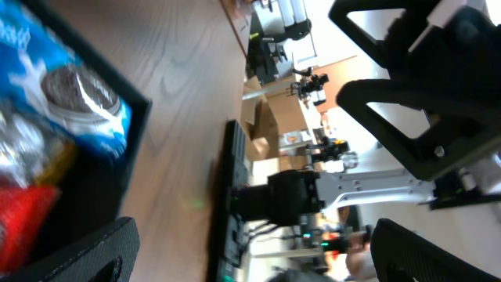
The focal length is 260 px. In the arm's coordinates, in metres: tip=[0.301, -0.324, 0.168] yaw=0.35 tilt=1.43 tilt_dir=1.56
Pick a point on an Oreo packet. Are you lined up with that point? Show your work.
Oreo packet: pixel (55, 88)
Spot straight below the gripper: (5, 267)
Error right in the picture ~ -0.049 m (as if seen from straight overhead; perspective puts the point's pixel right of the landing spot)
Error up in the picture ~ 0.074 m
Picture right, in the arm's axes = (cos(yaw), sin(yaw)) = (cos(0.35), sin(0.35)) = (0.939, 0.343)
Picture up, in the arm's axes = (-sin(yaw), cos(yaw)) = (-0.343, 0.939)
Move = error right * picture right + error up * picture up = -0.049 * (0.939, 0.343) + 0.074 * (-0.343, 0.939) = (-0.071, 0.053) m
Target = tip + move = (0.301, -0.324) + (-0.071, 0.053) = (0.230, -0.271) m
Distance to move = sqrt((-0.071)**2 + 0.053**2) = 0.089 m
Lined up (within 0.02 m)? 0.089 >= 0.02, so no
